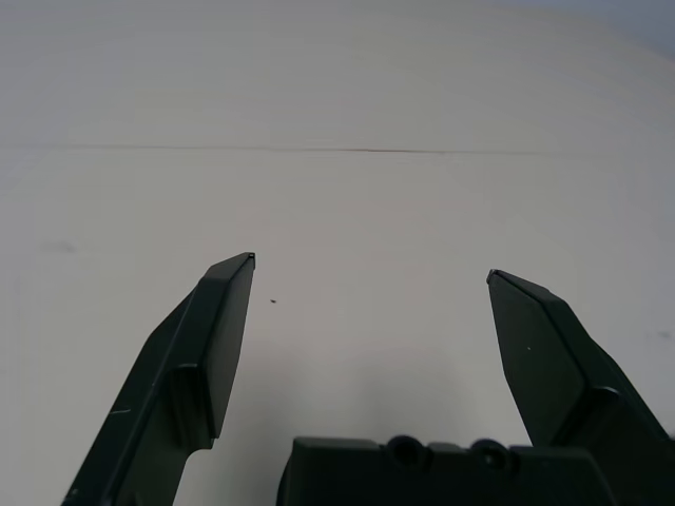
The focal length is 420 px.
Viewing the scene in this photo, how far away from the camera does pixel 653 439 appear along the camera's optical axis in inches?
2.76

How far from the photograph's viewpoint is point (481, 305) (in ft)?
0.876

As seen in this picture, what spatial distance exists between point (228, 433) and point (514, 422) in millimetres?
144

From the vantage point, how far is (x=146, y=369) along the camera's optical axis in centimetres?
7.7

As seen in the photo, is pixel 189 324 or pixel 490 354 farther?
pixel 490 354

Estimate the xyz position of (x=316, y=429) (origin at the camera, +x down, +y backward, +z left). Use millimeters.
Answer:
(85, -204, 11)

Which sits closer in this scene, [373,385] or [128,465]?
[128,465]

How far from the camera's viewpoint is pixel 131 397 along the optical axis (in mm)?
71

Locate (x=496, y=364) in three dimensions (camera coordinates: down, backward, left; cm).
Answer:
(6.2, -23.8, -8.9)

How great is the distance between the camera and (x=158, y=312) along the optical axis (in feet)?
0.775

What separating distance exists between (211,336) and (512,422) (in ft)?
0.616

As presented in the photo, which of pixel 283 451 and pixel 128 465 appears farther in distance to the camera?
pixel 283 451

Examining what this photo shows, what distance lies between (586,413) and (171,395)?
0.263 feet

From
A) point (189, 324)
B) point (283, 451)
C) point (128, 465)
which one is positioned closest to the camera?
point (128, 465)

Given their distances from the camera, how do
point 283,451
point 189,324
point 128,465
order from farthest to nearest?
point 283,451, point 189,324, point 128,465

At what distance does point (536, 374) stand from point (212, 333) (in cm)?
7.4

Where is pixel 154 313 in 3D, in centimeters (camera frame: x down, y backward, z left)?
(3.3, -23.5, 10.4)

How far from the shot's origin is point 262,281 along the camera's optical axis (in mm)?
258

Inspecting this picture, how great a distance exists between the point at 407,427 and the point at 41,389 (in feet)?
0.587

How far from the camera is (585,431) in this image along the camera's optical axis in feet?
0.275

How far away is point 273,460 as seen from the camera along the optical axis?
0.633 feet

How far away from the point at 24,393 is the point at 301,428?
5.23 inches

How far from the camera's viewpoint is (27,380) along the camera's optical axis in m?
0.203
